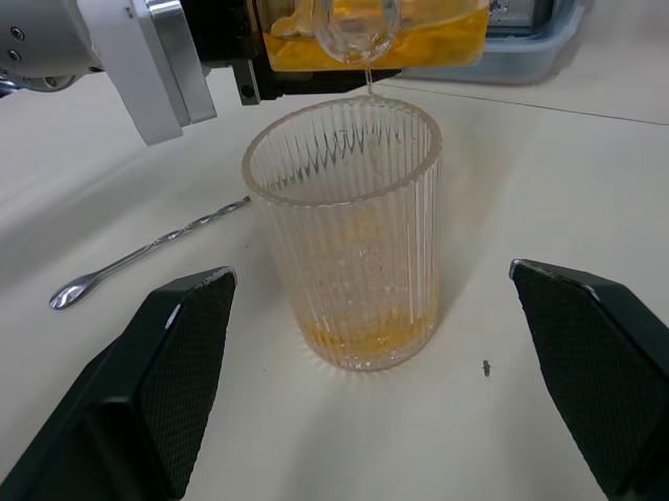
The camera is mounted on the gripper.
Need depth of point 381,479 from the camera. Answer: 6 inches, roughly.
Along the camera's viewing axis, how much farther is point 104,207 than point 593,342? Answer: Point 104,207 sits 9 inches further back.
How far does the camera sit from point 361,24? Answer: Roughly 5 inches from the viewpoint.
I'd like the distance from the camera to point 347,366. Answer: Its depth is about 7 inches.
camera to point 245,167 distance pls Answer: 6 inches or so.
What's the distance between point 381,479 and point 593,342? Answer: Straight line: 4 inches.
